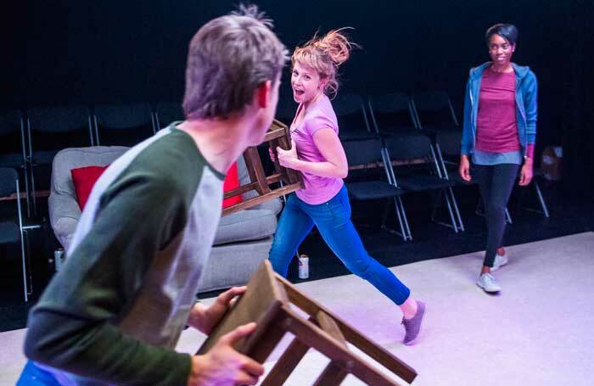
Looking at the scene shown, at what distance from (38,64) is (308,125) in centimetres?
341

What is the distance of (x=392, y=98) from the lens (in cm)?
630

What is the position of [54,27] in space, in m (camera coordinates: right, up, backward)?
(-2.06, 1.41, -5.15)

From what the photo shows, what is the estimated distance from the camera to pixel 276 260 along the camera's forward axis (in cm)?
299

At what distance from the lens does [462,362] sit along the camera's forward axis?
301 cm

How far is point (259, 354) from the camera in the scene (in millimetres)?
1134

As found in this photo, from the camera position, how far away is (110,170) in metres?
1.02

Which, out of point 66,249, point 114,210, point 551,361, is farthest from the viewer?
point 66,249

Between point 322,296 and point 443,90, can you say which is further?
point 443,90

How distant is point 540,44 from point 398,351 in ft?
16.7

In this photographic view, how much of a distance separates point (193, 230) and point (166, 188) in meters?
0.12

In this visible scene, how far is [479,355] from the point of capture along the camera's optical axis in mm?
3084

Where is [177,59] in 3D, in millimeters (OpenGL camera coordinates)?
(-1107, 1237, -5629)

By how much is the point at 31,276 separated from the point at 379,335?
247 centimetres

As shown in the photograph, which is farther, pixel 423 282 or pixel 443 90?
pixel 443 90

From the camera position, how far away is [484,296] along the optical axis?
3.83m

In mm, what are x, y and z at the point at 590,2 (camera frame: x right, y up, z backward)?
(2971, 1935, -6145)

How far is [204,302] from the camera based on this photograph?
3.76 metres

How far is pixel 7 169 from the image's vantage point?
4195 millimetres

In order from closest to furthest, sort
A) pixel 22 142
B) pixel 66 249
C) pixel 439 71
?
pixel 66 249
pixel 22 142
pixel 439 71

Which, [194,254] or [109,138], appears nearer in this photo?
[194,254]

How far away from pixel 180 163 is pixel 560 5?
22.7ft

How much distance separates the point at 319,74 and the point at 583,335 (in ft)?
6.66
